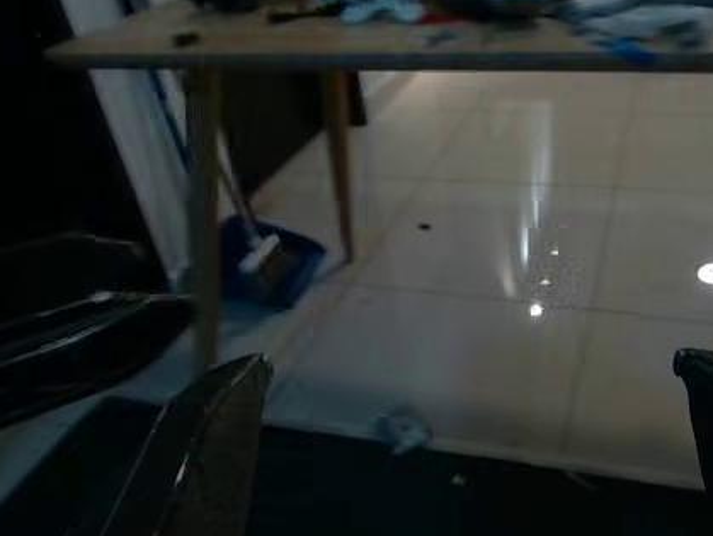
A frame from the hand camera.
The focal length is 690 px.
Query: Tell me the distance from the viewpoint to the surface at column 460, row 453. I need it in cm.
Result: The depth is 116.9 cm.
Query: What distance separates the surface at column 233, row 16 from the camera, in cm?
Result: Its depth is about 96.8 cm.
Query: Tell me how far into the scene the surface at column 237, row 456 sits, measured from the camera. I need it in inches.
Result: It's 3.7 in away.
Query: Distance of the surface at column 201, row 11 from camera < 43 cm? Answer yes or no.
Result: No.
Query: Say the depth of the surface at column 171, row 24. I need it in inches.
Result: It's 38.5 in away.
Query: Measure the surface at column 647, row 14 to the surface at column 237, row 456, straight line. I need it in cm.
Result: Close to 67.4 cm.
